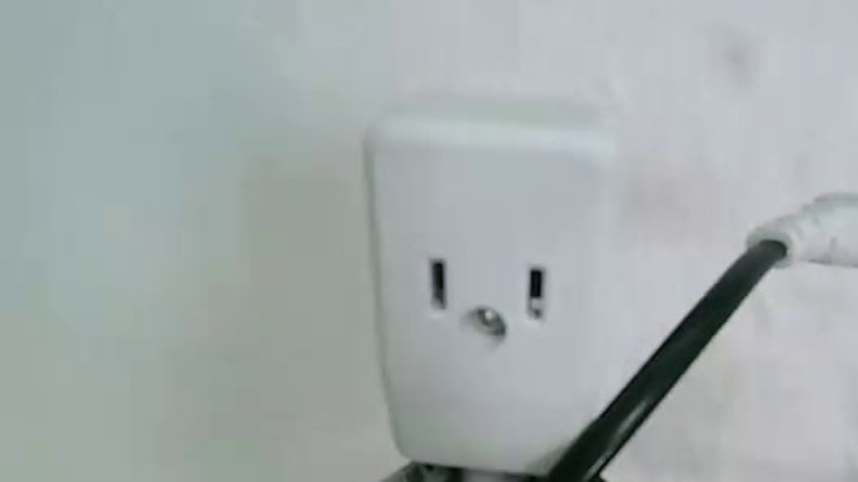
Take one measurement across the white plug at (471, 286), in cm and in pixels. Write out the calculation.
Actual size ≈ 3.1 cm
Opposite edges: (376, 286), (601, 286)
Size in pixels = 601 - 376 = 225 px
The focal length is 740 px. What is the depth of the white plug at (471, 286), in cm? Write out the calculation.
Distance from the camera = focal length * actual size / size in pixels = 740 * 3.1 / 225 = 10.2 cm
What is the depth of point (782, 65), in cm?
21.1
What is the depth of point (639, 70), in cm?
22.2
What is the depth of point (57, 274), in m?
0.288
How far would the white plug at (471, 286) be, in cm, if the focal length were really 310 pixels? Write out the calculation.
Distance from the camera = focal length * actual size / size in pixels = 310 * 3.1 / 225 = 4.3 cm
